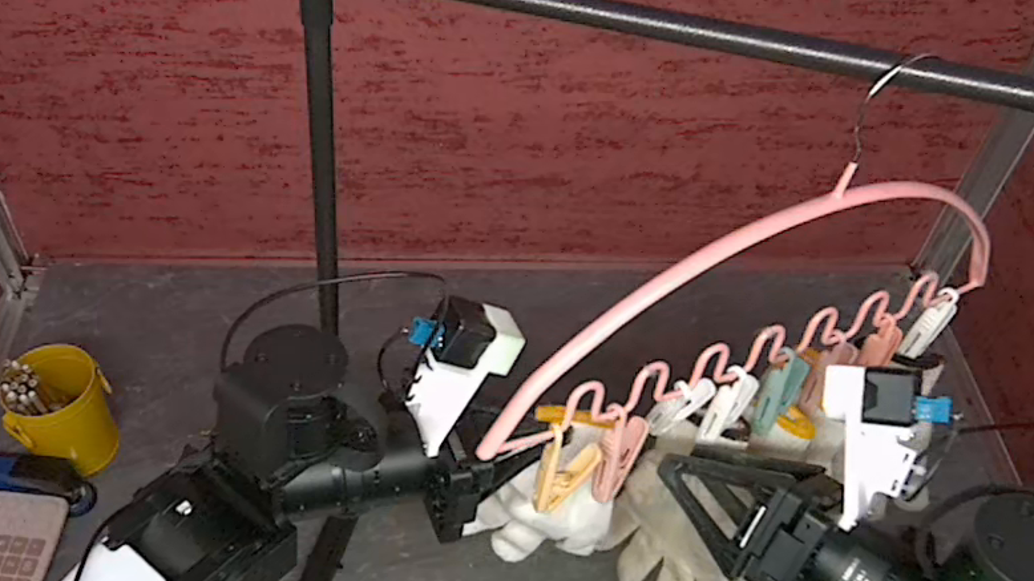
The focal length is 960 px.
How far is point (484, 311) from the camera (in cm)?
55.8
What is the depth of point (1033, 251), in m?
1.07
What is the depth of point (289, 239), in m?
1.24
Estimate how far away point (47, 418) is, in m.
0.94
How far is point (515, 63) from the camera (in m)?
1.03
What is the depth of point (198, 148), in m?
1.12
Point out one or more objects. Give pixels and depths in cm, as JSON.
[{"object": "blue stapler", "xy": [49, 477], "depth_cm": 97.5}, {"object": "yellow cup", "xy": [60, 404], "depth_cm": 94.8}]
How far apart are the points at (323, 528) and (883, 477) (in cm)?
58.8
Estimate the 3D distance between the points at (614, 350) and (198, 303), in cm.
80.9
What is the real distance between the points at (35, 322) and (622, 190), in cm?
73.9
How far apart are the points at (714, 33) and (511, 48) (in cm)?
55.5
